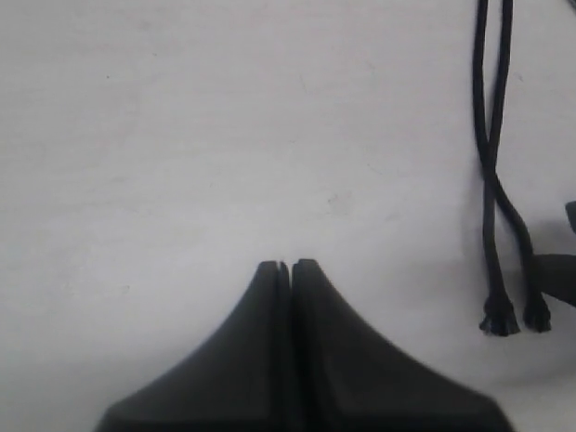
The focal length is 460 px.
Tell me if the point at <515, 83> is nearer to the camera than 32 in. yes
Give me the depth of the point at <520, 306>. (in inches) 11.6
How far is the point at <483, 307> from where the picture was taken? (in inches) 11.4
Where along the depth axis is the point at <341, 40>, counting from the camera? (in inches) 12.7
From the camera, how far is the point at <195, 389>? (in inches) 2.4
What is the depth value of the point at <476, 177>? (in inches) 12.2
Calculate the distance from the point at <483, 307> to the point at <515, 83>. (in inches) 6.5
